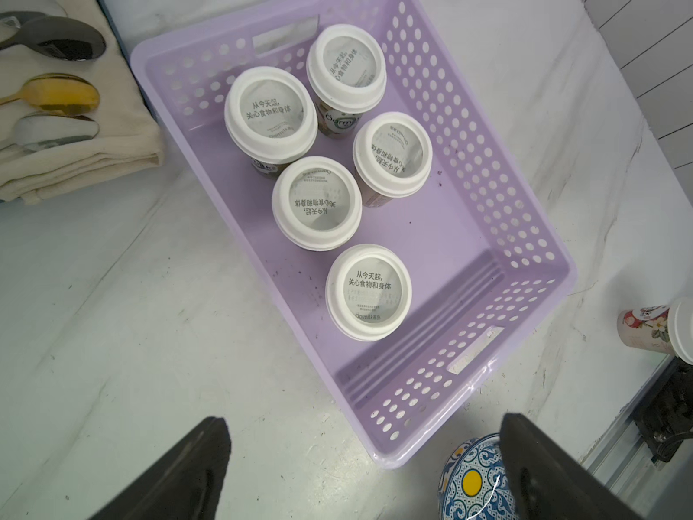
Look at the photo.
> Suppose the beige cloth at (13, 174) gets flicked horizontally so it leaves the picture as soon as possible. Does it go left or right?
left
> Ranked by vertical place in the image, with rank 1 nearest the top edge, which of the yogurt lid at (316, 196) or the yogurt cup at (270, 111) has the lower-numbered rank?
the yogurt cup
